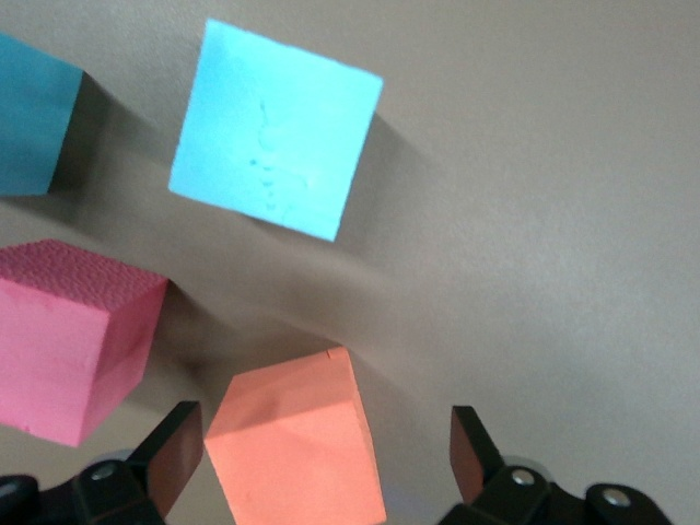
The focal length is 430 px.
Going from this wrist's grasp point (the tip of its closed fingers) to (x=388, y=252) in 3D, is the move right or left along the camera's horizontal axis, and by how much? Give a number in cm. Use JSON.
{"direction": "right", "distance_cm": 2.8}

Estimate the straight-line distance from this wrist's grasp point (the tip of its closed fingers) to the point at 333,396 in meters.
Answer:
0.01

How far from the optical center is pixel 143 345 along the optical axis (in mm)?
208

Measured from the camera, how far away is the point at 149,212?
0.677ft

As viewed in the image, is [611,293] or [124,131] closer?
[124,131]

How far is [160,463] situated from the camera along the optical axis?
11.9cm

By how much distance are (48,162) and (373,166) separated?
0.493ft

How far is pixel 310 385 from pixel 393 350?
0.182ft

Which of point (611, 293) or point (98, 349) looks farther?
point (611, 293)

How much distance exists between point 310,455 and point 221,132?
5.04 inches

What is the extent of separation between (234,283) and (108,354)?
66mm

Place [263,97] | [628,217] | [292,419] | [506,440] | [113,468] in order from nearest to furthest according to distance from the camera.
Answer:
[113,468] → [263,97] → [292,419] → [628,217] → [506,440]

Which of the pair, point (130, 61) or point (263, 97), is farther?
point (130, 61)

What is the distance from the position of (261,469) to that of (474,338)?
0.12 metres

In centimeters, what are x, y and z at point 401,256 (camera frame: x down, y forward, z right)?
(-0.5, 21.6, 2.5)

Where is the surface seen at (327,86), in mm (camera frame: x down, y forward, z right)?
(-61, 143, -9)

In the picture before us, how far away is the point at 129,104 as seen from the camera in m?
0.20

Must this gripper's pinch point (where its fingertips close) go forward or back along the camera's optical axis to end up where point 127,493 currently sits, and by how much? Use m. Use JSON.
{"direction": "back", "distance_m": 0.071}

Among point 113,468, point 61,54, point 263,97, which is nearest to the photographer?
point 113,468

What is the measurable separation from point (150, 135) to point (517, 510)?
0.21m

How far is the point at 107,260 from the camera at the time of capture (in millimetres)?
206

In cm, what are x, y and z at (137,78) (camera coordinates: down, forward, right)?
(-8.7, 19.4, -10.0)

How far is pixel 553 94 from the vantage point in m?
0.20

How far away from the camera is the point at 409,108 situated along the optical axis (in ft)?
0.66

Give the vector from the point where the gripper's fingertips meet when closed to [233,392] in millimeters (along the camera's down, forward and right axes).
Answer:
(-2, 39, -47)

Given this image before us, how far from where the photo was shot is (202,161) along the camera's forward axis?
14.6cm

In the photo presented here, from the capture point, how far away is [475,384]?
233 mm
